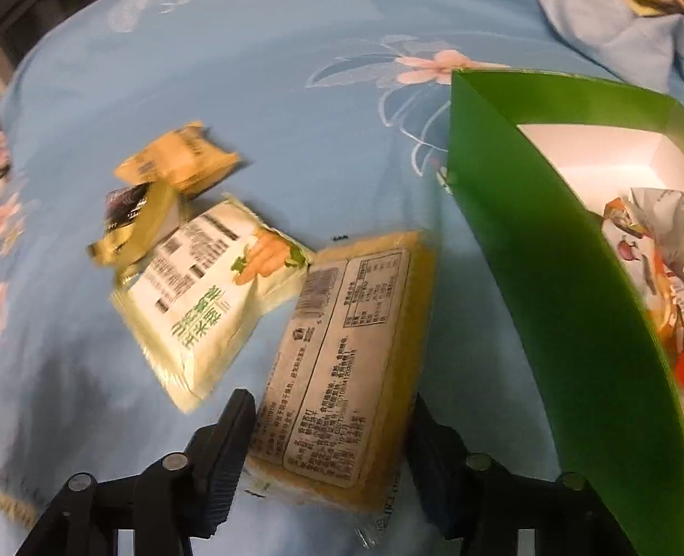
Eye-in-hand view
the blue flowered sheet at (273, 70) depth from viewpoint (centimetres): 31.5
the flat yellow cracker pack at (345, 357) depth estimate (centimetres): 10.6
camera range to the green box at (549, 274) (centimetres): 10.2
